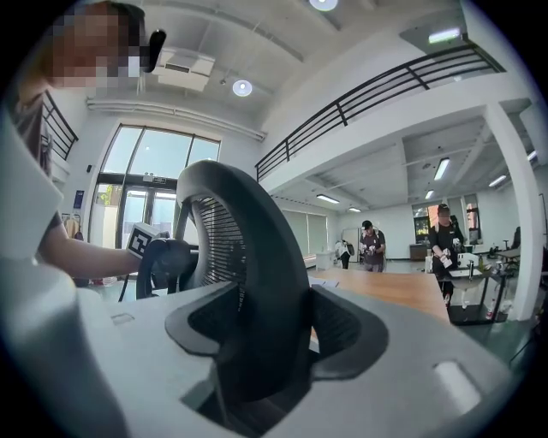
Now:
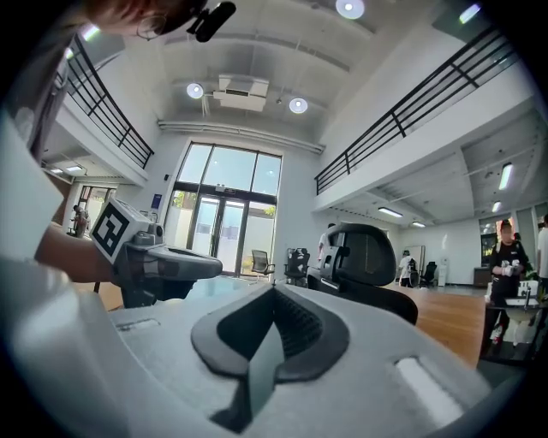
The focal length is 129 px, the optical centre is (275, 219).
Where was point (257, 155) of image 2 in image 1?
[192, 139]
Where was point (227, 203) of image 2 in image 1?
[157, 195]
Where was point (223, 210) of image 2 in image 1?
[153, 203]
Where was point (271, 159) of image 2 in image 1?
[208, 144]
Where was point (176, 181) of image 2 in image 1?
[100, 173]
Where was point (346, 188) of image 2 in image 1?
[285, 175]
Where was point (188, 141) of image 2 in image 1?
[117, 123]
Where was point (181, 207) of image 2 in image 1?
[109, 204]
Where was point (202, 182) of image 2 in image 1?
[128, 172]
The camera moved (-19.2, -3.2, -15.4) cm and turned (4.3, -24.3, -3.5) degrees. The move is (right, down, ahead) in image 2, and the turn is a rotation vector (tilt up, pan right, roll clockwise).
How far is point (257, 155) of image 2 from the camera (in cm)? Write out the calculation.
Same point in image 1: (192, 139)
Lens distortion: too large to triangulate
Depth by eye ≈ 459.7 cm
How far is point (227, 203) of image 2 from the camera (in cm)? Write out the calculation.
Same point in image 1: (157, 195)
Lens distortion: too large to triangulate
Depth by eye ≈ 409.1 cm
